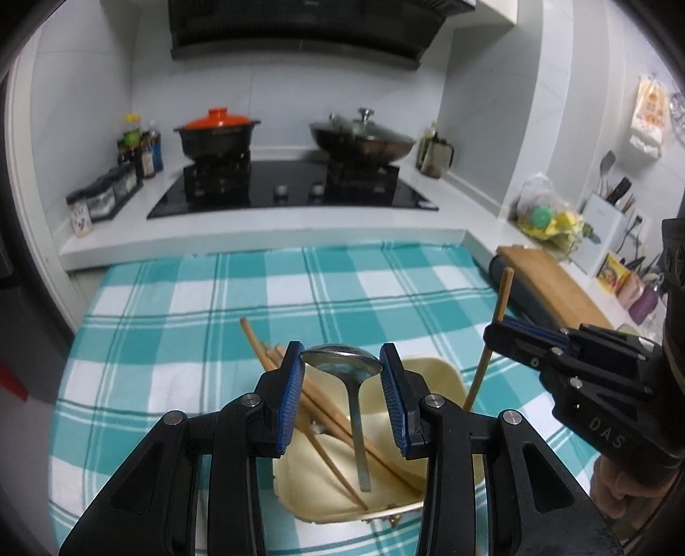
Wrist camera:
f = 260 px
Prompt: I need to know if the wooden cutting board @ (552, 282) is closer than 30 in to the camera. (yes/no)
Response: yes

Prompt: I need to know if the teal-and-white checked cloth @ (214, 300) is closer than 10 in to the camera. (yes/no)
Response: no

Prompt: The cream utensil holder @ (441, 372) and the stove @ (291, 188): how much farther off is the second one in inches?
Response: 16.7

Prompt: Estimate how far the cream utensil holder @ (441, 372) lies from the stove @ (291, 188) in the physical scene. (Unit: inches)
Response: 22.7

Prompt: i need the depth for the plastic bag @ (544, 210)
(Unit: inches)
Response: 23.1

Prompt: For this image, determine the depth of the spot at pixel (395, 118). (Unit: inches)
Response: 35.9

